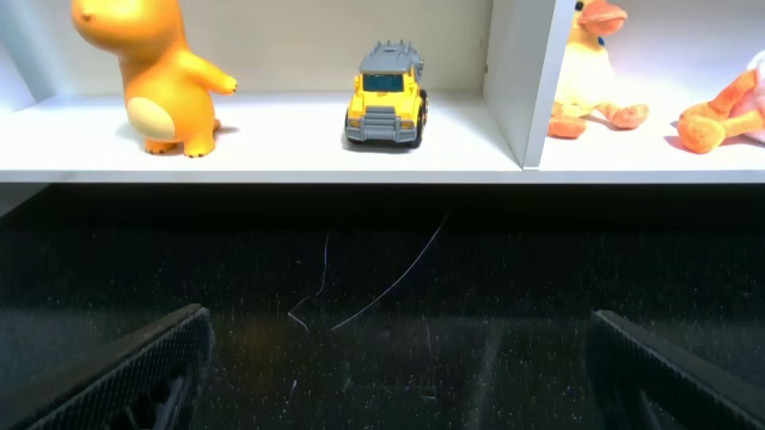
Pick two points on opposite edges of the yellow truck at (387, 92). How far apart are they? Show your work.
Actual span: about 7.9 cm
Edges: (385, 139), (391, 43)
Span in the image = sqrt((391 - 385)^2 + (139 - 43)^2) = 96 px
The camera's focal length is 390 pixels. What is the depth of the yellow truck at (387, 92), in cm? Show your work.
Depth = focal length * actual span / span in the image = 390 * 7.9 / 96 = 32.1 cm
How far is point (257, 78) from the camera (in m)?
0.451
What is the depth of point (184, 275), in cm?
34.8
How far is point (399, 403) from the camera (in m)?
0.242
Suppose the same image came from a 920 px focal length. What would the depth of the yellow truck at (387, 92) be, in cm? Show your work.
Depth = focal length * actual span / span in the image = 920 * 7.9 / 96 = 75.7 cm
